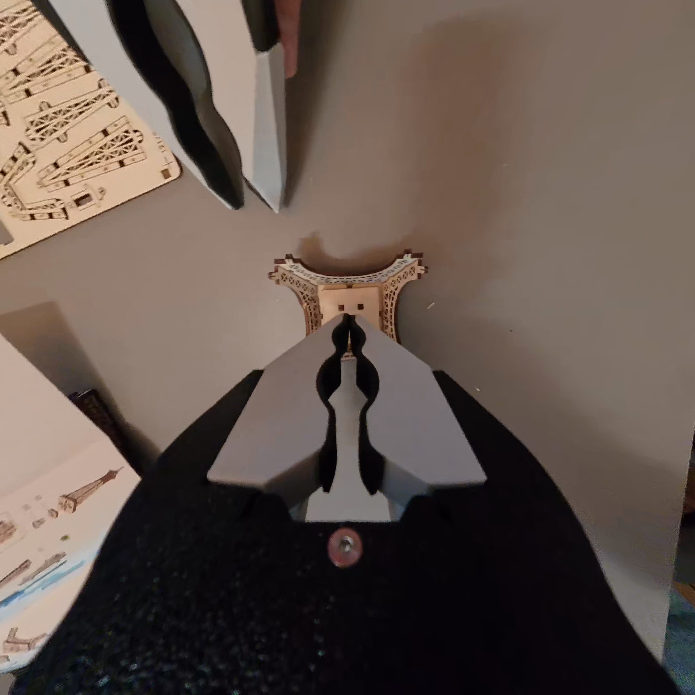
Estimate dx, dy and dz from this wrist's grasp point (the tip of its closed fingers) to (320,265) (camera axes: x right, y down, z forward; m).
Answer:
(-0.016, -0.033, 0.018)

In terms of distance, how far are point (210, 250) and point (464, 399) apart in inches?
6.24

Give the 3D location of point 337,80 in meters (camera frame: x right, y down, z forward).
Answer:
(-0.005, -0.129, 0.140)

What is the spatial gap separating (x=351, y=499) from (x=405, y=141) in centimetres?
24.0

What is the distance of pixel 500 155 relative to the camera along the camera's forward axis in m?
0.148

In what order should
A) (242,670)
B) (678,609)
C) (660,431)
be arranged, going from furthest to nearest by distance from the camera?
1. (678,609)
2. (660,431)
3. (242,670)

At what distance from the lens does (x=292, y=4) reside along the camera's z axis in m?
0.097

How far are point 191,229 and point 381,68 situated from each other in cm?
12.7

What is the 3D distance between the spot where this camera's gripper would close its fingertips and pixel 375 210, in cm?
6.3

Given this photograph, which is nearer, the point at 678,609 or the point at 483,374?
the point at 483,374

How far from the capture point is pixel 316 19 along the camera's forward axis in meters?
0.133

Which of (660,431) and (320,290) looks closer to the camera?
(320,290)

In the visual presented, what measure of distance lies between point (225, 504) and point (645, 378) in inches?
9.75

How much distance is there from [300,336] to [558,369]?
165mm

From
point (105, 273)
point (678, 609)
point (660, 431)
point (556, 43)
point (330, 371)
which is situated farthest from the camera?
point (678, 609)

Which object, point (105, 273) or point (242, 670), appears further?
point (105, 273)

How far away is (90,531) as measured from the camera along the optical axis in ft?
0.637

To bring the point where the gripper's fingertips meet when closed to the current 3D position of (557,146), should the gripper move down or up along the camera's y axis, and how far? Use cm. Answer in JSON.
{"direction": "up", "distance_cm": 8.6}

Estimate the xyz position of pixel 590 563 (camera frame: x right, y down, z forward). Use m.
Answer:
(0.043, 0.038, 0.052)

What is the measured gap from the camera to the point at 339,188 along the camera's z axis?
156 mm

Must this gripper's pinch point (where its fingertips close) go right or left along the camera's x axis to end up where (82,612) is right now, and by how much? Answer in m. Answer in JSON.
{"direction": "left", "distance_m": 0.042}

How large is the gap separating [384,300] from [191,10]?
0.412 feet

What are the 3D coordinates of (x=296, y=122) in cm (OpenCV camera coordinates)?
(-2.6, -11.3, 14.7)

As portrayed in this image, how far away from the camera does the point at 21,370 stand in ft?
0.548

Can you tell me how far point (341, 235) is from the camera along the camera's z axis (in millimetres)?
164

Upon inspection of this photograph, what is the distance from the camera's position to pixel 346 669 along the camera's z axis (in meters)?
0.038

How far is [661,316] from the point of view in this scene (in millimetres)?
171
